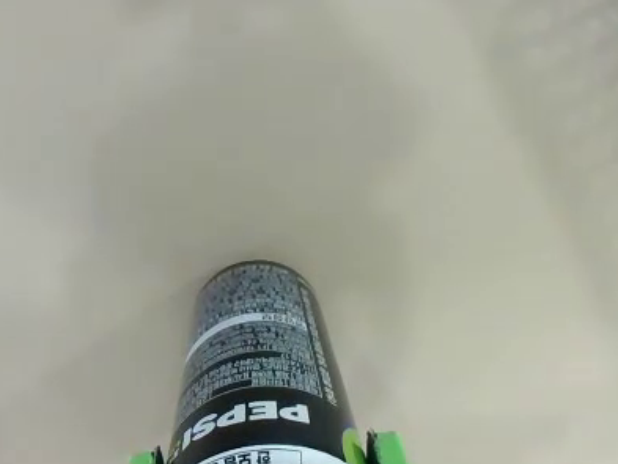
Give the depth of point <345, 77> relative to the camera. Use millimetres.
236 millimetres
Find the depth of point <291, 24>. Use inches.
9 inches
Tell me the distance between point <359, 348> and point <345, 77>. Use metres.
0.12 metres
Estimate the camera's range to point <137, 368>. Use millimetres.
248 millimetres
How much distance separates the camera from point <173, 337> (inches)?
10 inches
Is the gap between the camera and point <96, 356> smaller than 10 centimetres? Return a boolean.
False
